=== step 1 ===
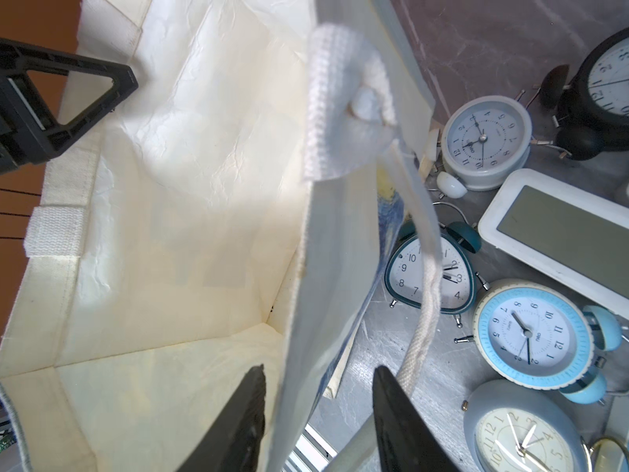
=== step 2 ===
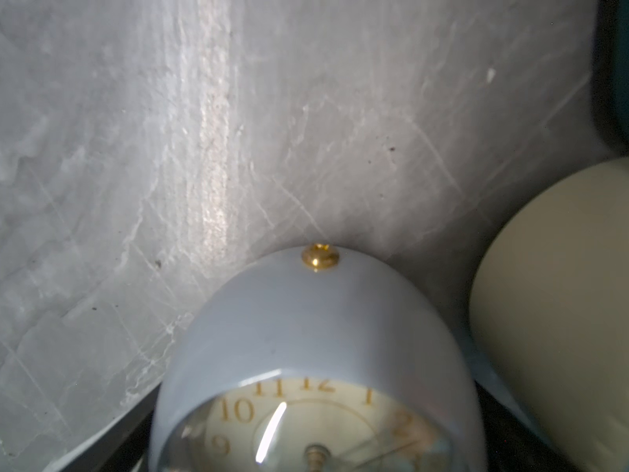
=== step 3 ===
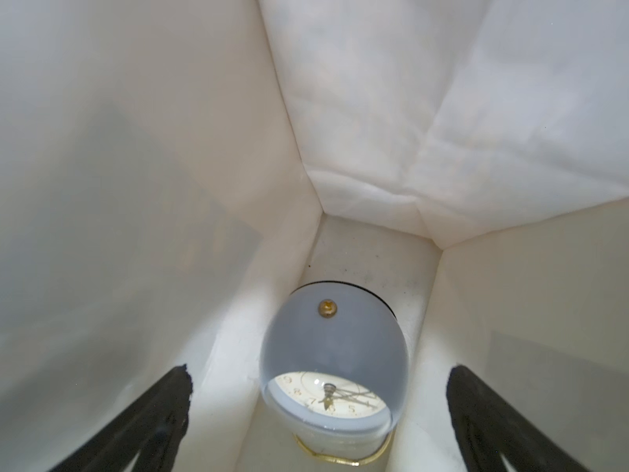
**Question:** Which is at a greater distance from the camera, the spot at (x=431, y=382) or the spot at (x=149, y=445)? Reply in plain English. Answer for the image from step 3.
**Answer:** the spot at (x=431, y=382)

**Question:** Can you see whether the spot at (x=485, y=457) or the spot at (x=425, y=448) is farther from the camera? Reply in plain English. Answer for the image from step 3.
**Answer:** The spot at (x=425, y=448), by depth.

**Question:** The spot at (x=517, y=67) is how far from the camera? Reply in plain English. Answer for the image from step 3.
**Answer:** Depth: 65 mm.

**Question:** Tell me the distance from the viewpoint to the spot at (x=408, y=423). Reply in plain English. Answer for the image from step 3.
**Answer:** 181 mm or so.

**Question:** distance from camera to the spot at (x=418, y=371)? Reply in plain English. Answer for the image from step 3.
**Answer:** That's 189 mm.

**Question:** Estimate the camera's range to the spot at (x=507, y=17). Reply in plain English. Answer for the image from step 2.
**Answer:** I'd estimate 69 mm.

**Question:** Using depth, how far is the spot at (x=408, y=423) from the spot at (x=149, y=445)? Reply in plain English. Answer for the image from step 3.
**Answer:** My estimate is 163 mm.

